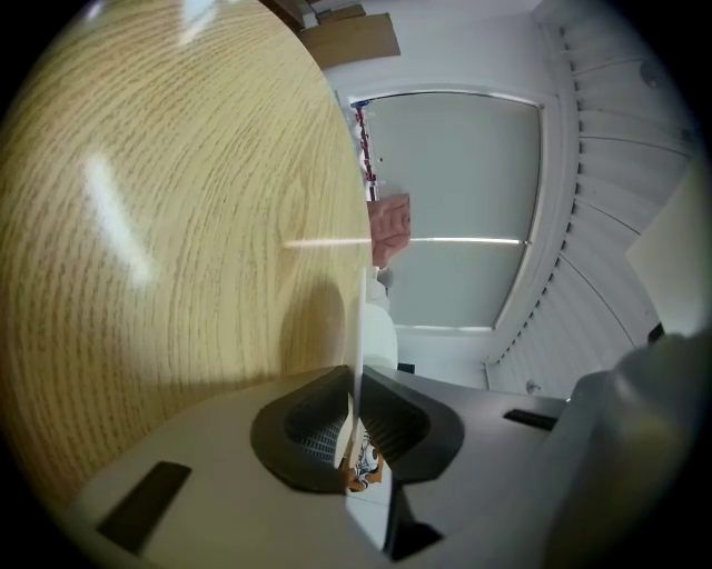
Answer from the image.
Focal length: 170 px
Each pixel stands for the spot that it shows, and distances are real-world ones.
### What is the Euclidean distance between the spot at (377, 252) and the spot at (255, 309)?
169.4 centimeters

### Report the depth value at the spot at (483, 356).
267.9 centimeters

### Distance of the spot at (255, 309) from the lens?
8.6 centimeters

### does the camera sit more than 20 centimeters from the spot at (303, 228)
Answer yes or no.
no

